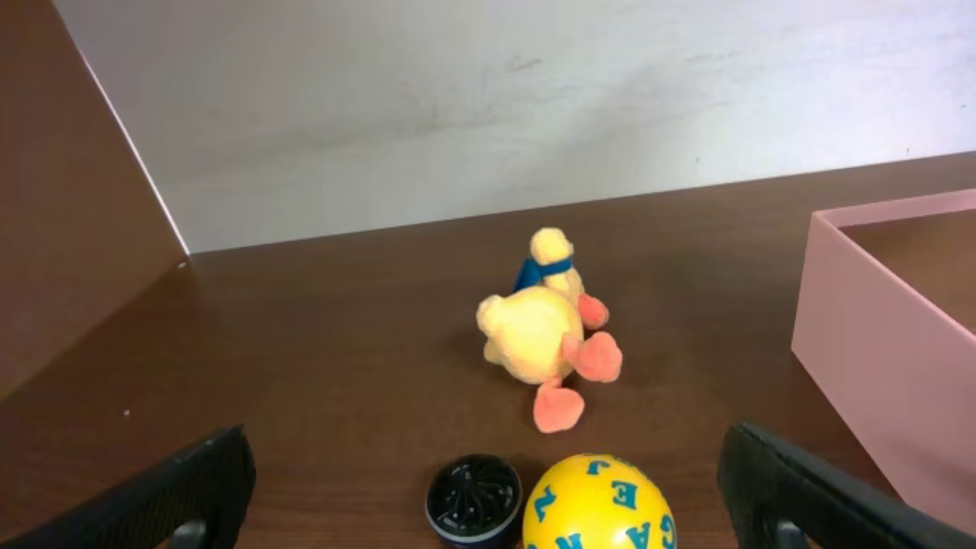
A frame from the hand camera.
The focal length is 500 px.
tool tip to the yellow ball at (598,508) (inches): 5.4
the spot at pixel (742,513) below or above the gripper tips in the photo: below
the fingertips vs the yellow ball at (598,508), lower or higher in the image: higher
